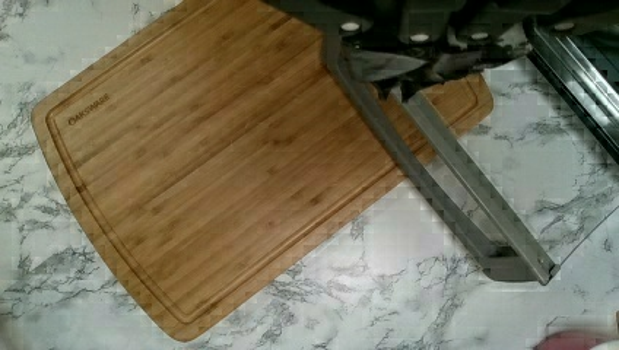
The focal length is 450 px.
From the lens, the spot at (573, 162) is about 465 mm away.
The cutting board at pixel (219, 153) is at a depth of 458 mm.
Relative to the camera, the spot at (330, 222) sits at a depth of 442 mm.
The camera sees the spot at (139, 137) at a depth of 464 mm.
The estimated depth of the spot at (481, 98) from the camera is 459 mm.
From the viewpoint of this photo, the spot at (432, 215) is 460 mm away.
